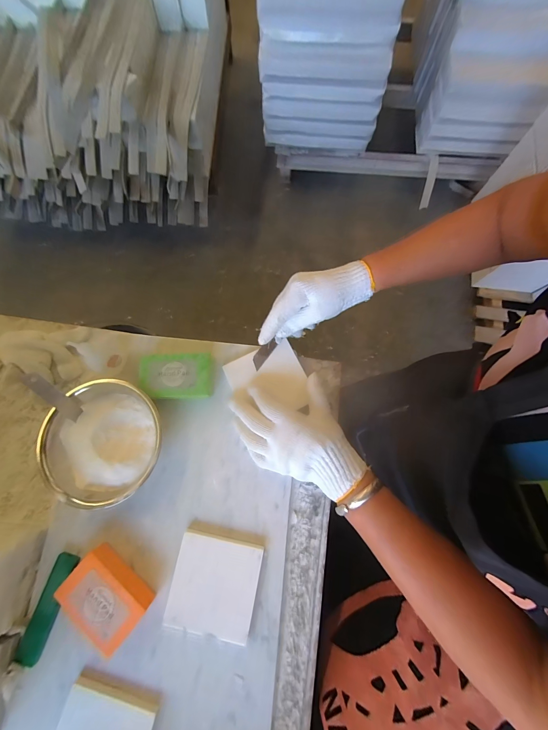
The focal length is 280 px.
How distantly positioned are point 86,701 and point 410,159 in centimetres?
186.4

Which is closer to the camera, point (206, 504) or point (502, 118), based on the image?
point (206, 504)

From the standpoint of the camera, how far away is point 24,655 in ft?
1.043

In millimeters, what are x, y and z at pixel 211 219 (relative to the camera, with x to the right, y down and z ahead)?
(-296, -685, 1299)

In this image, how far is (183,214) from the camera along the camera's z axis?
1.208m

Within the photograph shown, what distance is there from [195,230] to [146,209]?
217mm

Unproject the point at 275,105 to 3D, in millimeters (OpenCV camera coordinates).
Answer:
(8, -1069, 1136)

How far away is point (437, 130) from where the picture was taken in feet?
3.704

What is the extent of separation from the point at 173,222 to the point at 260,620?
138.9 centimetres

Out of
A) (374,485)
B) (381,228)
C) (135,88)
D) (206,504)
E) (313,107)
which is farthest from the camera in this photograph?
(381,228)

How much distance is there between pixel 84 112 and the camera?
0.937 meters

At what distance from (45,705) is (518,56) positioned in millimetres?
2120

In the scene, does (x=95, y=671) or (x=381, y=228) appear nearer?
(x=95, y=671)

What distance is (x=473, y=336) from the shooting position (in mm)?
1180

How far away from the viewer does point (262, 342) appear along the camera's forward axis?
0.375m

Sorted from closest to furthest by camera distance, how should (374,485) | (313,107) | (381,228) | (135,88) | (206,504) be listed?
(374,485) < (206,504) < (135,88) < (313,107) < (381,228)

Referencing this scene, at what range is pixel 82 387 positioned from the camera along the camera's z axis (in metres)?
0.355

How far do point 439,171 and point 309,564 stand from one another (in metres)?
1.696

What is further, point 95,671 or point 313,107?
point 313,107

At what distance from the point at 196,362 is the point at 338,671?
0.431 m

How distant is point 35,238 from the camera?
1.289m

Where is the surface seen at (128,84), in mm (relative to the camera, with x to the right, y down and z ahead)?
(-520, -1001, 983)

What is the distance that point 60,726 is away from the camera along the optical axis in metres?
0.305
